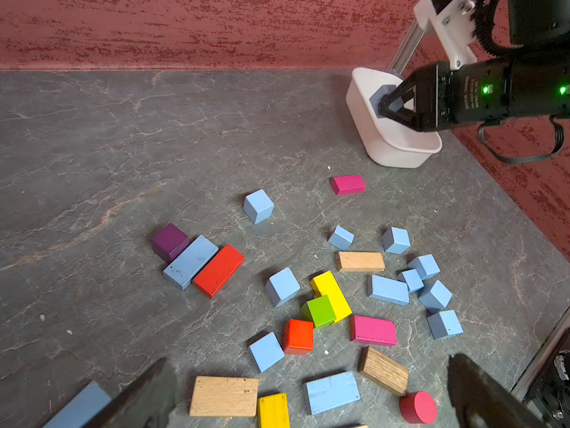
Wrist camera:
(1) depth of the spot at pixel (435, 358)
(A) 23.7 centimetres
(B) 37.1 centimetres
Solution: (B) 37.1 centimetres
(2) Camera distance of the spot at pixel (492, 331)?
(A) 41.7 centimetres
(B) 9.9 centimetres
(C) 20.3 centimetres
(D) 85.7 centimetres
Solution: (A) 41.7 centimetres
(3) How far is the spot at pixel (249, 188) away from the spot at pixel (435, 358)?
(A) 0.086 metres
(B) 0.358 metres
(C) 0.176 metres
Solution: (B) 0.358 metres
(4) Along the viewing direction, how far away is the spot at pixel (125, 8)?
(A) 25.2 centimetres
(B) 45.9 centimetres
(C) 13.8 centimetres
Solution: (B) 45.9 centimetres
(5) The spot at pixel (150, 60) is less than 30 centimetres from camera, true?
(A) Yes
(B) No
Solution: (B) No
